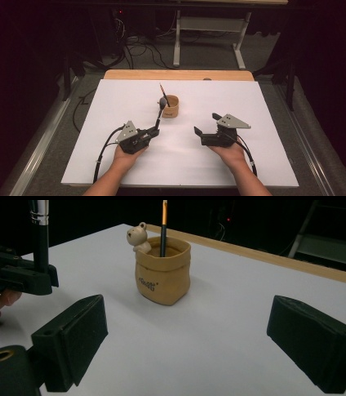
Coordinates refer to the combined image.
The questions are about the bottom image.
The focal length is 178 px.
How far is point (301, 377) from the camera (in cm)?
17.2
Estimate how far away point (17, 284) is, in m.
0.170
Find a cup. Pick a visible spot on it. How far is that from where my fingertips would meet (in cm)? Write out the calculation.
Where the fingertips would meet: pixel (186, 308), depth ≈ 11.2 cm
Cup: pixel (163, 278), depth ≈ 22.9 cm
Forward = object depth − fingertip depth = 22.9 − 11.2 = 11.7 cm
Right of the fingertips ≈ -2.0 cm
Down from the fingertips ≈ -3.2 cm
Distance = √(forward² + right² + down²) = √(11.7² + (-2.0)² + (-3.2)²) = 12.3 cm
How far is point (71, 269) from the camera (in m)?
0.350
